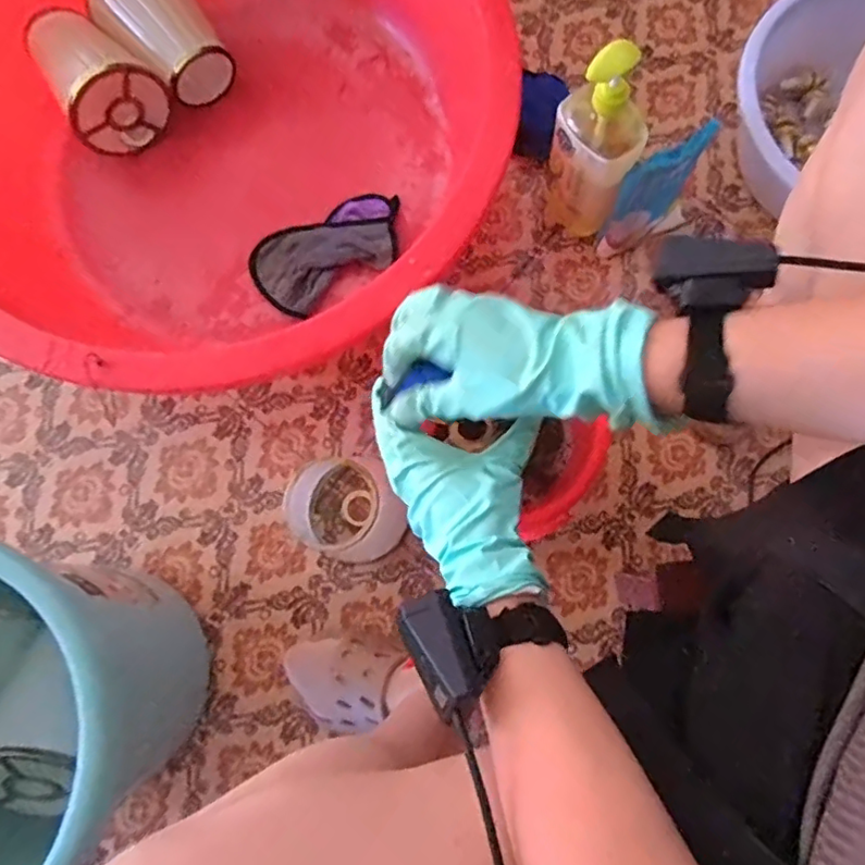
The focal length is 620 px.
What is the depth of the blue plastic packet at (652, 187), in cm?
76.4
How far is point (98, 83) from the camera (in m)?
0.74
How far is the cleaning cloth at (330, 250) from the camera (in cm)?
80.1
